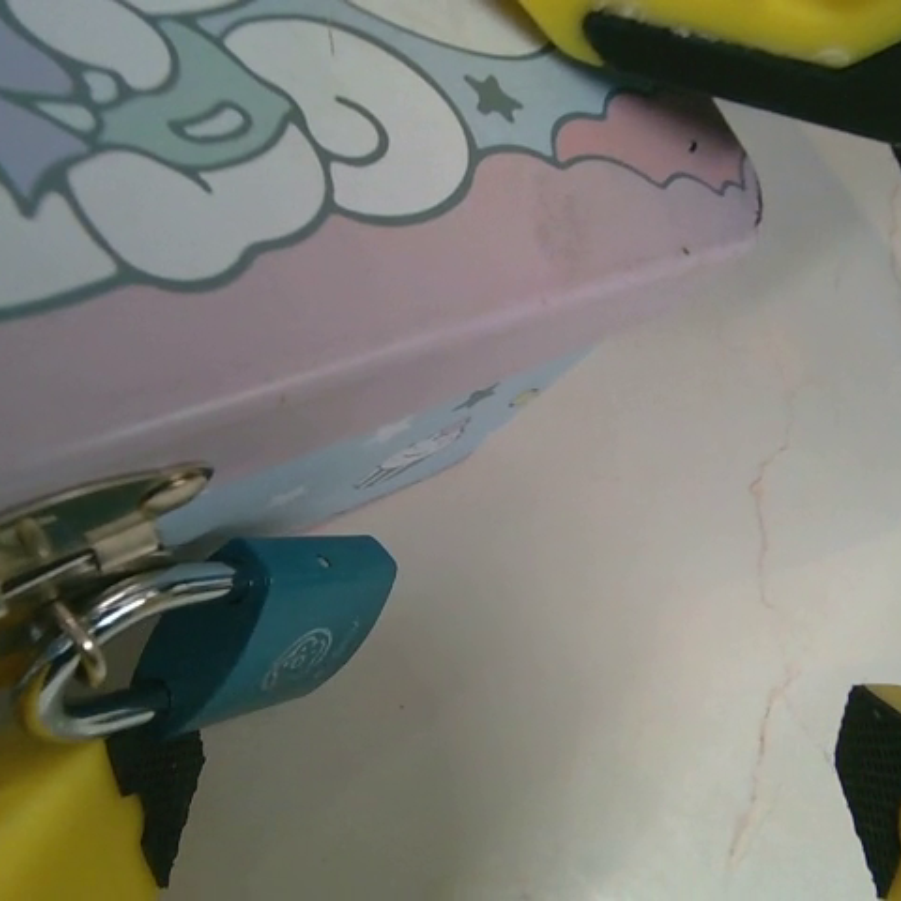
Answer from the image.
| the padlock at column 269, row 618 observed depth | 8.3 cm |
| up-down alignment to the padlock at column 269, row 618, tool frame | Up 1.9 cm |
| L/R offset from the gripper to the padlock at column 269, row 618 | Left 2.8 cm |
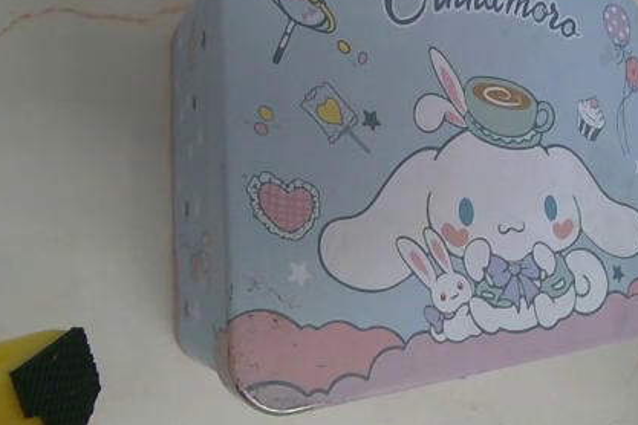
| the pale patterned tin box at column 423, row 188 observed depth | 17.3 cm |
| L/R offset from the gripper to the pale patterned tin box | Right 1.1 cm |
